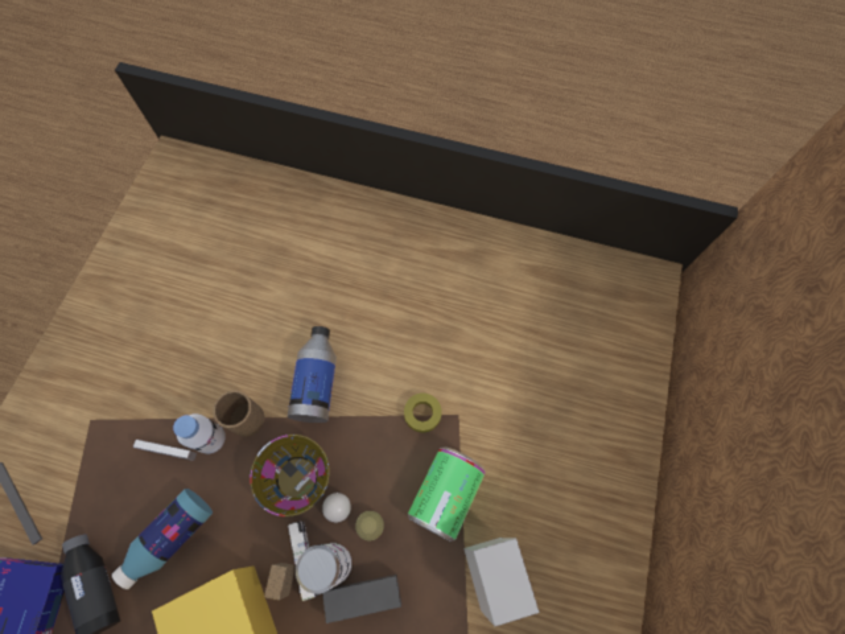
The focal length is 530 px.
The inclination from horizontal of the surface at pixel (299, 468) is 0°.
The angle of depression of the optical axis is 68°.
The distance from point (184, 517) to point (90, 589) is 5.6 inches.
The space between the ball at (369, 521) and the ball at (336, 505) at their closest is 0.6 inches.
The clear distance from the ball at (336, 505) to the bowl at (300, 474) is 0.5 inches.
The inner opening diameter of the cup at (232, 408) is 1.9 inches.
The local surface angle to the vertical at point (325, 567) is 90°.
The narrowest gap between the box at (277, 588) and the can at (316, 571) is 1.0 inches.
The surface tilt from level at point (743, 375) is 90°.
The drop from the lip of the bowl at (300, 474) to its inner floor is 2.0 inches.
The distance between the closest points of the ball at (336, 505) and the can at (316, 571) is 1.1 inches.
